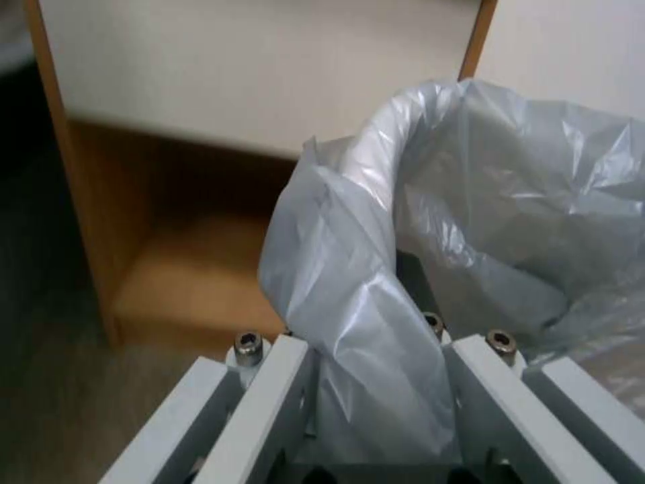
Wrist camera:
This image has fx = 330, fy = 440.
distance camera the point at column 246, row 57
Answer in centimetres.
29.3 centimetres.
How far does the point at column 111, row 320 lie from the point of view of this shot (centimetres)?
45.0 centimetres.
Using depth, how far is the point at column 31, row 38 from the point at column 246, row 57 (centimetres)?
18.8 centimetres.
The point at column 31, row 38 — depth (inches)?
11.4 inches.
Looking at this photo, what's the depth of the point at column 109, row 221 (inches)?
16.3 inches.
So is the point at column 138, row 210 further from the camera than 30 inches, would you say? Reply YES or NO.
NO.
